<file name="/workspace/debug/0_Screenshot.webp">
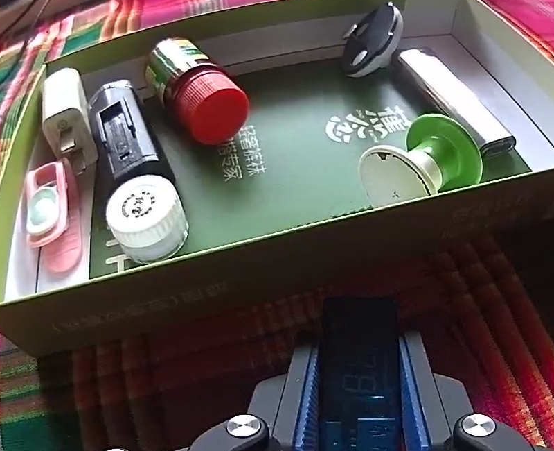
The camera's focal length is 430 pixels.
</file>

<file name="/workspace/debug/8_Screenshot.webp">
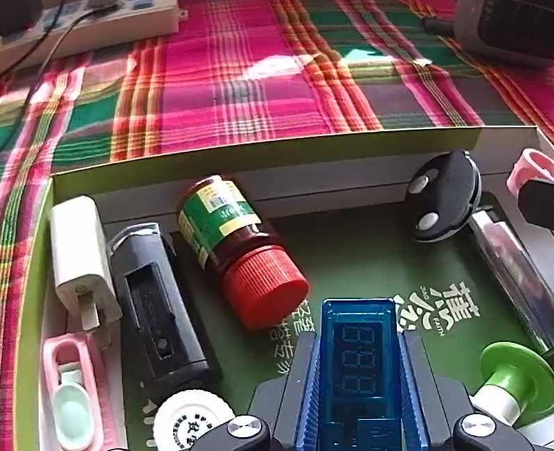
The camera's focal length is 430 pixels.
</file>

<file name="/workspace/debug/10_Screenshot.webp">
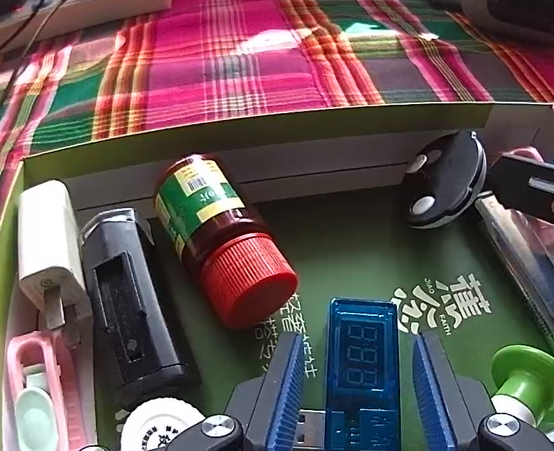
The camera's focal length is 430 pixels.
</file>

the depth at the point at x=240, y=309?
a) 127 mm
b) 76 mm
a

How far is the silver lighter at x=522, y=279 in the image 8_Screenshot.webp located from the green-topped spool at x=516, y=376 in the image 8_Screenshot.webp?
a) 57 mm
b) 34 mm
a

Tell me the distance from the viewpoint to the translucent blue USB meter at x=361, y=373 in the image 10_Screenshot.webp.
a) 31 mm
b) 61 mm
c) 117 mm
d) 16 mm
c

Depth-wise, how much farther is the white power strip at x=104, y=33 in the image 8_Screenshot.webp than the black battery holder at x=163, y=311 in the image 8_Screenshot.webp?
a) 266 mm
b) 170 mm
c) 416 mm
b

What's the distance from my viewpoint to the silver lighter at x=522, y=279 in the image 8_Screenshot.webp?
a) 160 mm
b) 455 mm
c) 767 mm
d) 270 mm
a

